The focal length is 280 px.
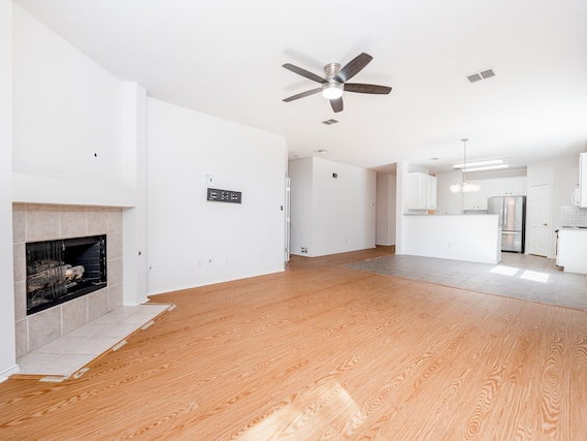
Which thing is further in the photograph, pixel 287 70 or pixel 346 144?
pixel 346 144

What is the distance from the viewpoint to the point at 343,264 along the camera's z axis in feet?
19.6

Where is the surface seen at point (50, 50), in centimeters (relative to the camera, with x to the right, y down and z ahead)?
(-206, -145, 238)

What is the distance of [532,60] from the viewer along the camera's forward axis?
2.57 metres

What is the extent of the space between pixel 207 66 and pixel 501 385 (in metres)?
3.62

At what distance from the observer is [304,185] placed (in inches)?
282

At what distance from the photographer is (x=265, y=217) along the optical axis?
16.6ft

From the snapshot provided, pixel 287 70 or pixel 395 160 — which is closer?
pixel 287 70

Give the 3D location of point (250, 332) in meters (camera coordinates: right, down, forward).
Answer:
(-0.40, 1.04, 2.58)

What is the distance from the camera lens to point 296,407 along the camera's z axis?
5.12 ft

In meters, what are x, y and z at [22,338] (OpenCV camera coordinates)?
(-2.02, 0.87, 2.10)

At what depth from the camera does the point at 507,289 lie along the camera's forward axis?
394cm

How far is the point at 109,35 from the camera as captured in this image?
2.41 m

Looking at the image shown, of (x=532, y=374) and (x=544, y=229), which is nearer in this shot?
(x=532, y=374)

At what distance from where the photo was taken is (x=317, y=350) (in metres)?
2.22

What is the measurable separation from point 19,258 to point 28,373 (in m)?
0.80

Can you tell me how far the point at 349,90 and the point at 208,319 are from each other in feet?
8.97

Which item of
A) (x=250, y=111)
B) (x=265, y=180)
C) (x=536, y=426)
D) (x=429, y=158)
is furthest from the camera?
(x=429, y=158)

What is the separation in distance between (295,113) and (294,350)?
321 centimetres

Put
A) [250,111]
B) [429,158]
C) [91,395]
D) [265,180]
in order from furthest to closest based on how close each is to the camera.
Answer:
1. [429,158]
2. [265,180]
3. [250,111]
4. [91,395]

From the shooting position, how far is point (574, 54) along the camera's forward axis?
2456 millimetres

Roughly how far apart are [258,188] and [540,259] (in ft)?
23.4

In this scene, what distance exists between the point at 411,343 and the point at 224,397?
1.56 m
